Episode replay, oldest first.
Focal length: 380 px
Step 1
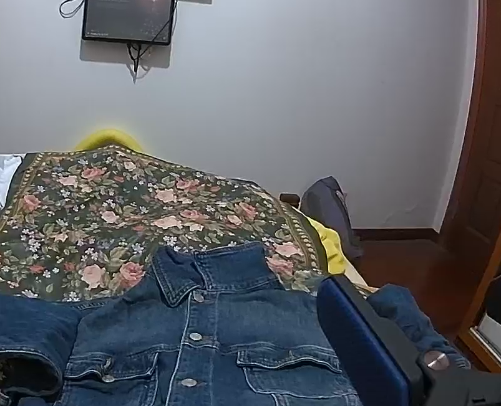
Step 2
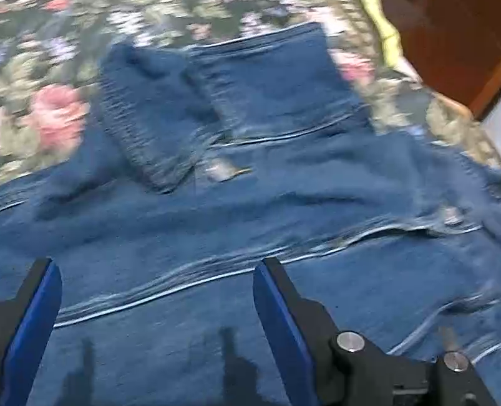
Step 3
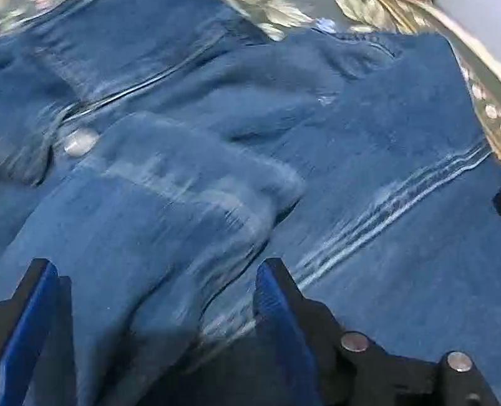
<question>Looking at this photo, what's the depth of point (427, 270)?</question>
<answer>Roughly 0.16 m.</answer>
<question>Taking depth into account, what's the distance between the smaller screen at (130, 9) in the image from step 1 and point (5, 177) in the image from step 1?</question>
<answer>Roughly 1.01 m.</answer>
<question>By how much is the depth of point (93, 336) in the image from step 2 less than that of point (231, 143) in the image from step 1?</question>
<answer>1.72 m.</answer>
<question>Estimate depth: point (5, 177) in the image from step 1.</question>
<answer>Roughly 0.87 m.</answer>
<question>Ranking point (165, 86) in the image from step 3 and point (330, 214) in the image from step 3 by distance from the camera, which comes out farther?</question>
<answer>Point (165, 86) in the image from step 3.</answer>
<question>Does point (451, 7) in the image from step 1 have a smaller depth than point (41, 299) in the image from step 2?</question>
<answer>No.</answer>
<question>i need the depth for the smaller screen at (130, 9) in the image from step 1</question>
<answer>Roughly 1.47 m.</answer>
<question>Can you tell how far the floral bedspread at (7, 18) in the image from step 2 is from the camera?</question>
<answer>Roughly 0.27 m.</answer>
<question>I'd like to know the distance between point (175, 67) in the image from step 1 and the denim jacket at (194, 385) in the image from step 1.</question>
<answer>Roughly 1.59 m.</answer>
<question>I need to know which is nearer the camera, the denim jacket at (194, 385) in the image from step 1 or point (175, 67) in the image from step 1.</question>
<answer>The denim jacket at (194, 385) in the image from step 1.</answer>
